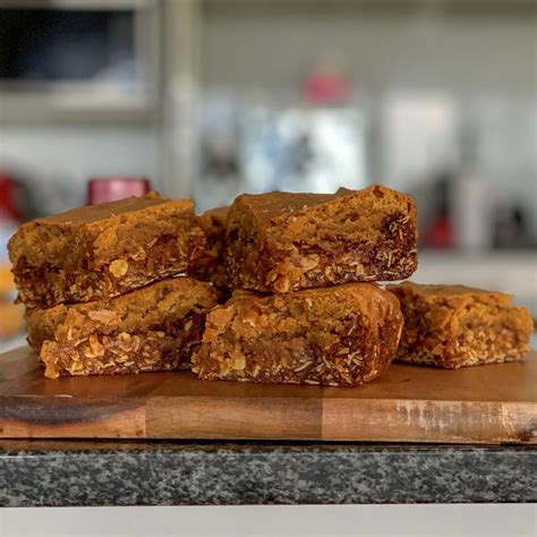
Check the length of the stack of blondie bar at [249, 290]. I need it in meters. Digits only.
0.170

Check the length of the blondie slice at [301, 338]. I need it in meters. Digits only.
0.065

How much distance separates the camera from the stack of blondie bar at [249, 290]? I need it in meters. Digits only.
0.449

